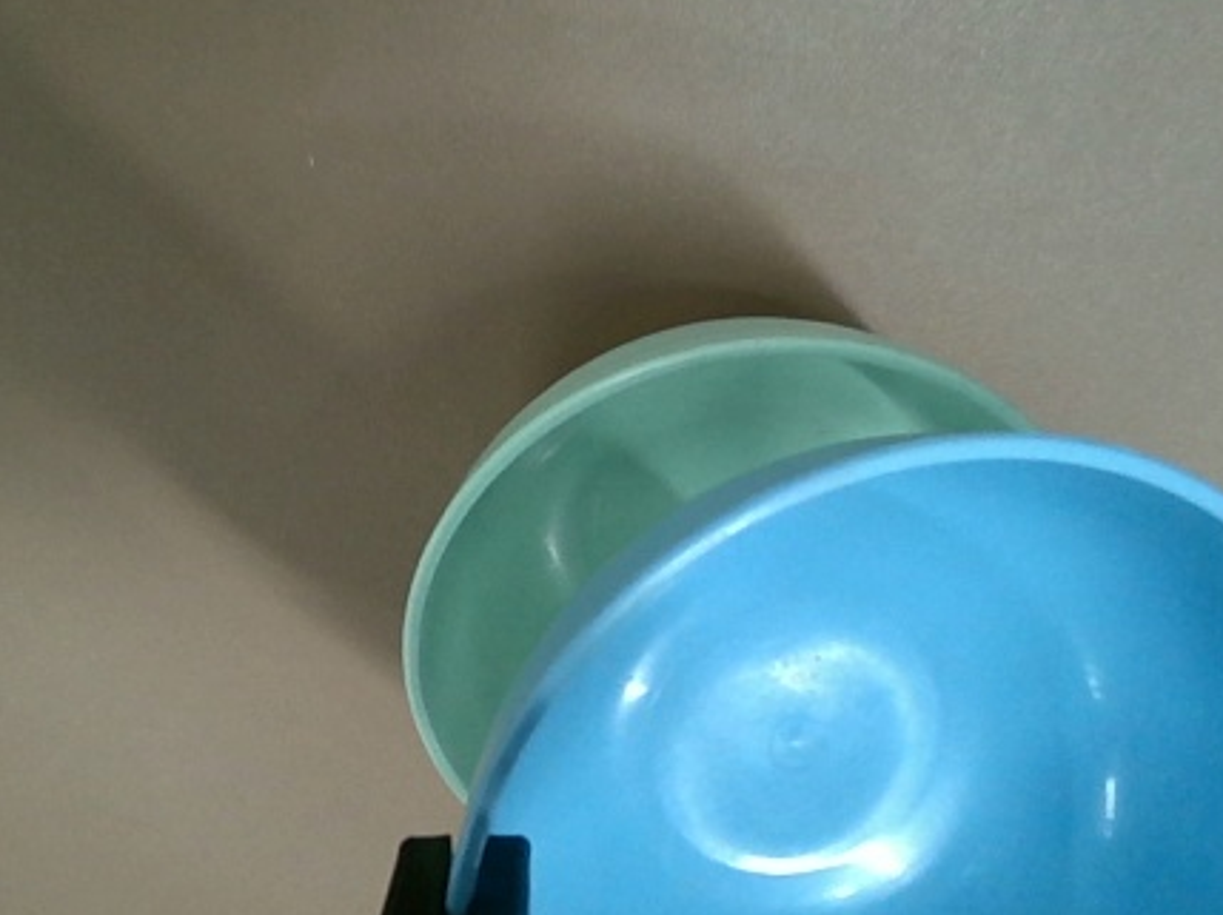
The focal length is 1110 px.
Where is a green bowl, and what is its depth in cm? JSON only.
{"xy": [565, 543], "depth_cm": 24.1}
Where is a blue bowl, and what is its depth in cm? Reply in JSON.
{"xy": [956, 788], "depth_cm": 19.5}
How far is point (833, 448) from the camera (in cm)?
13.8
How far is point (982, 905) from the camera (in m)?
0.193
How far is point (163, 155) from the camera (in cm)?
21.9
